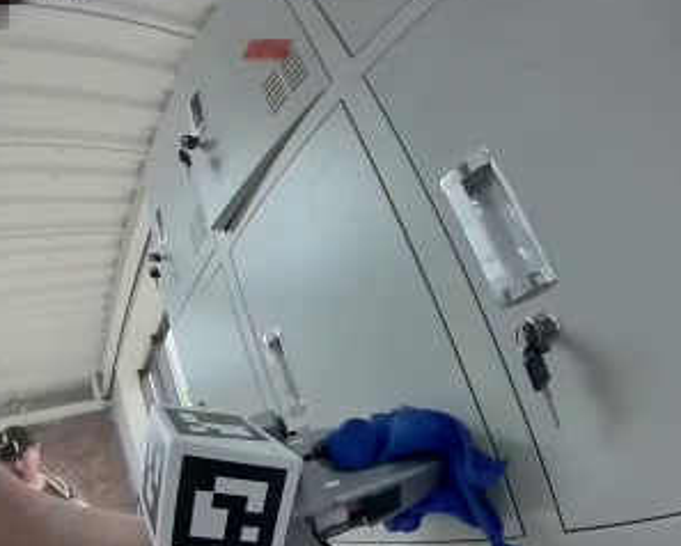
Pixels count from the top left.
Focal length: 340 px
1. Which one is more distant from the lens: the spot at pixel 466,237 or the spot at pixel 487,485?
It would be the spot at pixel 466,237.
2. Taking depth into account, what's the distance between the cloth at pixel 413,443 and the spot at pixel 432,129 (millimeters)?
Roughly 236 mm.
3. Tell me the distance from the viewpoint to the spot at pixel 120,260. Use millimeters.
The depth is 2682 mm.
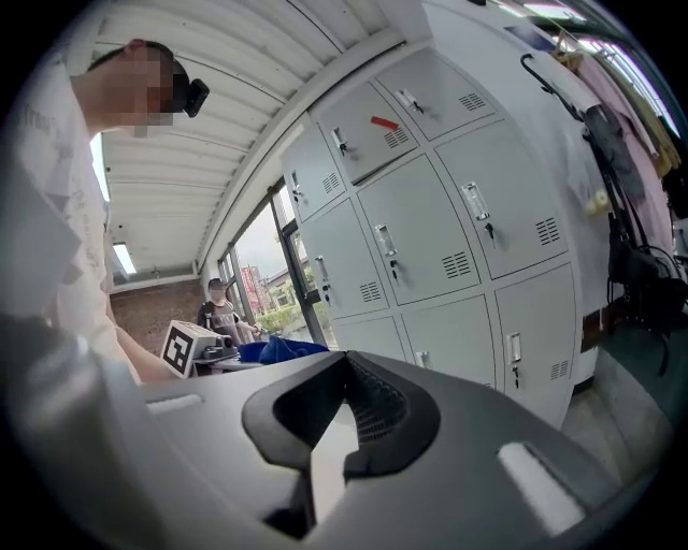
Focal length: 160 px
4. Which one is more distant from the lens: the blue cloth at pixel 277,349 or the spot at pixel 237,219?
It would be the spot at pixel 237,219.
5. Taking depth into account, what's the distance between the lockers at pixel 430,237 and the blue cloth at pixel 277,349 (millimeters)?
Roughly 449 mm.
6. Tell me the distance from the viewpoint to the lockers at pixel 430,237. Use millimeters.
The depth is 423 mm.
